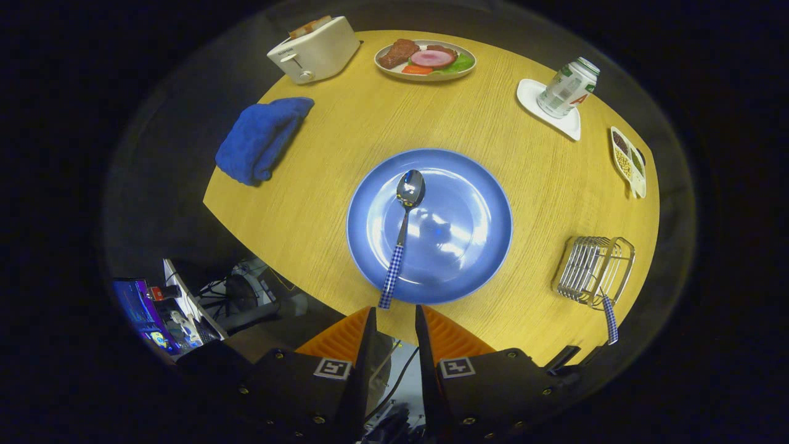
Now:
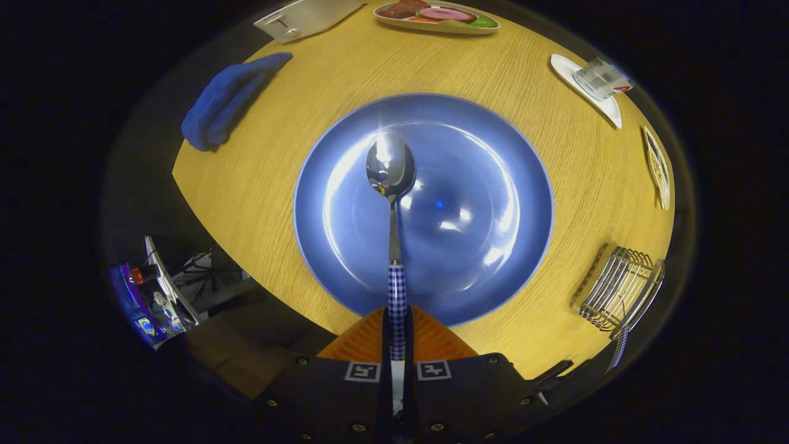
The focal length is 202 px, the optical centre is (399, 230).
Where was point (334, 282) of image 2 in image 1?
[374, 277]
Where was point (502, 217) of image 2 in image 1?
[480, 226]
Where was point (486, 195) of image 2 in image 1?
[467, 213]
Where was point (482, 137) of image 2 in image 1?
[461, 174]
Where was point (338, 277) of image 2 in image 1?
[376, 274]
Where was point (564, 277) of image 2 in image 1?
[539, 265]
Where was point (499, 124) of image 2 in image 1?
[471, 166]
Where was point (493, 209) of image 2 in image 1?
[473, 221]
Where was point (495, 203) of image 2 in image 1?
[474, 217]
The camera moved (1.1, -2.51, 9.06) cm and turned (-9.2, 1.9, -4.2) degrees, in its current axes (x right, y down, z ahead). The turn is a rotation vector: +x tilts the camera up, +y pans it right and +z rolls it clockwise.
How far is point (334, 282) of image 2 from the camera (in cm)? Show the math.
Same point in image 1: (374, 277)
Lens distortion: too large to triangulate
Depth ≈ 15.6 cm
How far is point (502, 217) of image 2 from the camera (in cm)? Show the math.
Same point in image 1: (480, 226)
Lens distortion: too large to triangulate
Depth ≈ 15.1 cm
